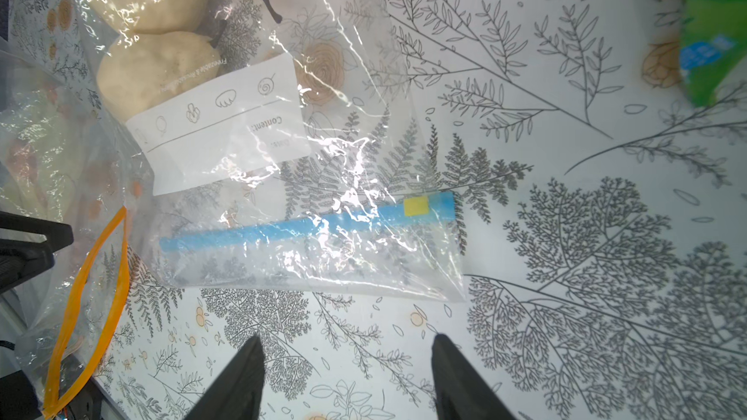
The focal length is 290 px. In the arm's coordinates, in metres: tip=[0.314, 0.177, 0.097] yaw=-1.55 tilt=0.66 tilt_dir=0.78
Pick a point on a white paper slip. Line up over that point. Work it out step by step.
White paper slip: at (226, 129)
Spot straight below the gripper: (413, 277)
Gap right in the image: about -0.134 m
Gap up in the image: about 0.089 m
Image right, in the arm's axes = (cos(yaw), sin(yaw)) = (cos(-1.55), sin(-1.55)) = (0.021, -1.000)
Image up, in the arm's axes = (-sin(yaw), cos(yaw)) = (1.000, 0.021)
Move = gap right * image right + gap up * image up = -0.134 * (0.021, -1.000) + 0.089 * (1.000, 0.021) = (0.086, 0.136) m
Target = tip + move = (0.314, 0.177) + (0.086, 0.136) = (0.400, 0.313) m
Length of the move = sqrt(0.086^2 + 0.136^2) = 0.161 m
Lined up before the move (within 0.02 m)? 0.161 >= 0.02, so no
